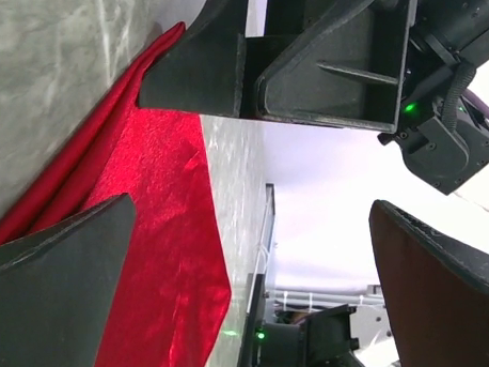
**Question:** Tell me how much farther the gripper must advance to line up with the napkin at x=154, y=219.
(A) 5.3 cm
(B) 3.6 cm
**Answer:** B

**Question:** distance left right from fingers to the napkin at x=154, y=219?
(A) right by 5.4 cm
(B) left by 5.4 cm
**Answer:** B

